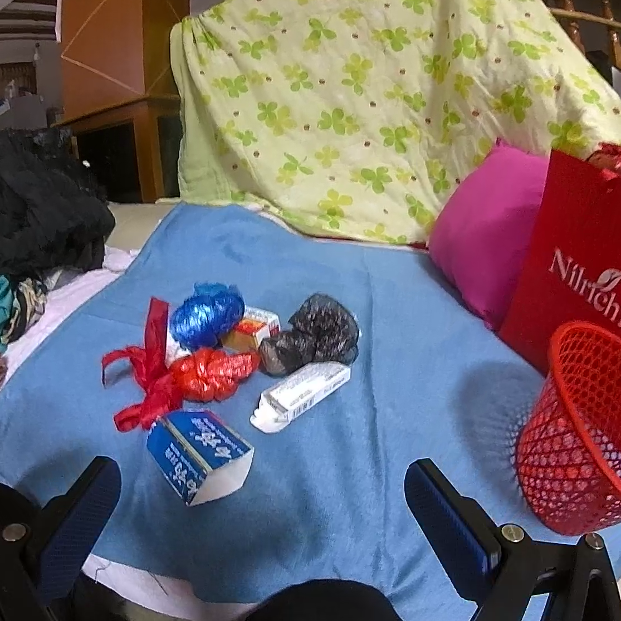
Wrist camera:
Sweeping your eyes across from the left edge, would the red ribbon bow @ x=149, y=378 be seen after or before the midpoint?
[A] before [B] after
A
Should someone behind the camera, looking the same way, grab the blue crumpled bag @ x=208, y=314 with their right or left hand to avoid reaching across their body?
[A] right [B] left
B
